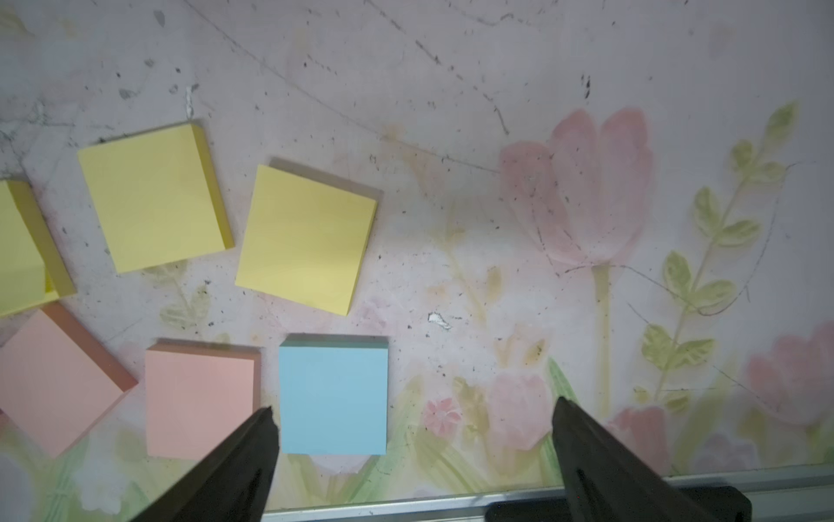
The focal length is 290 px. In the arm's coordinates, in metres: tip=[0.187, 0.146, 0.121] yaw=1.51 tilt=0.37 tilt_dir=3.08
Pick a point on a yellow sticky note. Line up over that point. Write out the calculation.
Yellow sticky note: at (149, 175)
Spot straight below the gripper: (414, 315)
Offset right in the picture ≈ -0.173 m
Offset up in the picture ≈ 0.090 m
Picture right, in the arm's axes = (cos(yaw), sin(yaw)) = (cos(1.51), sin(1.51)) = (0.061, 0.998)
Picture up, in the arm's axes = (-sin(yaw), cos(yaw)) = (-0.998, 0.061)
Move = offset right * picture right + offset up * picture up = -0.173 * (0.061, 0.998) + 0.090 * (-0.998, 0.061) = (-0.100, -0.167) m
Target = tip + move = (0.187, 0.146) + (-0.100, -0.167) = (0.087, -0.021) m
Distance to move = sqrt((-0.100)^2 + (-0.167)^2) = 0.195 m
Lined up to begin with (within 0.02 m)? 0.195 >= 0.02, so no
